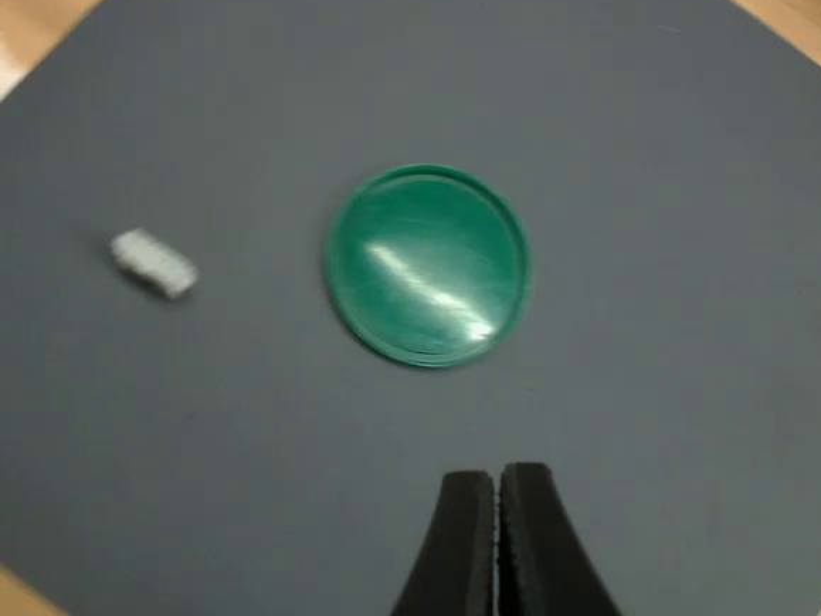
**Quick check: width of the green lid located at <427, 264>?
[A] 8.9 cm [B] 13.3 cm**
A

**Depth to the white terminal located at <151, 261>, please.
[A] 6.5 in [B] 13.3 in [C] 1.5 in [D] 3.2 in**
B

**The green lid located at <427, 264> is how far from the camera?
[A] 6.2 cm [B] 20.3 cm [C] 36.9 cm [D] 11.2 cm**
C

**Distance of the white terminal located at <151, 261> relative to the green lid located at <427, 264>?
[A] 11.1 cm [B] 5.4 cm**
A

